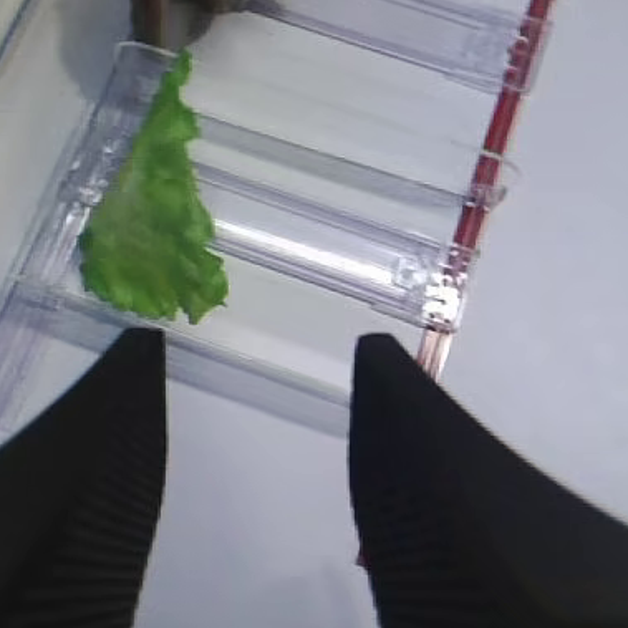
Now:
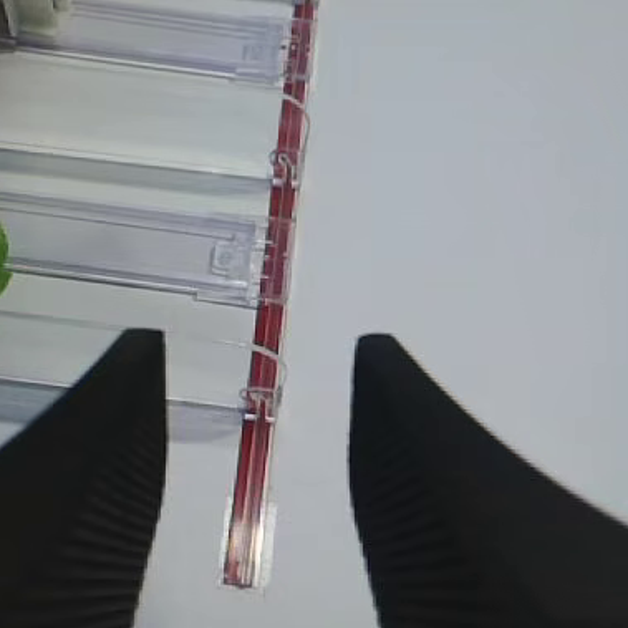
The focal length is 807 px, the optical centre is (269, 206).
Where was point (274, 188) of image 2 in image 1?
[466, 207]
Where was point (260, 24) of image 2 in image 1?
[490, 16]
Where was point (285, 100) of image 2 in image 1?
[498, 110]
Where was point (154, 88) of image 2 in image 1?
[371, 76]
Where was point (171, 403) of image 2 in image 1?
[335, 406]
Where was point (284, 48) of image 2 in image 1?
[508, 51]
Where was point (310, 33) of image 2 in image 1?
[540, 38]
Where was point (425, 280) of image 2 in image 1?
[590, 339]
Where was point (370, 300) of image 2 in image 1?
[532, 348]
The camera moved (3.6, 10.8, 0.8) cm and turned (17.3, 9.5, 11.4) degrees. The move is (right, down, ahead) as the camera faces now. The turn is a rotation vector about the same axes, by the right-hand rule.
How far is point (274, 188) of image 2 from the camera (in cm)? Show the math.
Match in image 1: (466, 207)
Lens distortion: small
Corrected for the turn = (466, 207) rotated by (-17.3, -9.5, -11.4) degrees = (354, 427)
Parallax in y = 427 - 188 = 239 px
Pixels from centre = 427 - 206 = 221 px
Depth = (focal length * move down - pixels from centre * move ahead) / parallax = (807 * 10.8 - 221 * 0.8) / 239 = (8715.6 - 176.8) / 239 = 8538.8 / 239 = 35.7 cm
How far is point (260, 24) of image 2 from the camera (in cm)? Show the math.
Match in image 1: (490, 16)
Lens distortion: small
Corrected for the turn = (490, 16) rotated by (-17.3, -9.5, -11.4) degrees = (331, 239)
Parallax in y = 239 - 24 = 215 px
Pixels from centre = 239 - 206 = 33 px
Depth = (focal length * move down - pixels from centre * move ahead) / parallax = (807 * 10.8 - 33 * 0.8) / 215 = (8715.6 - 26.4) / 215 = 8689.2 / 215 = 40.4 cm
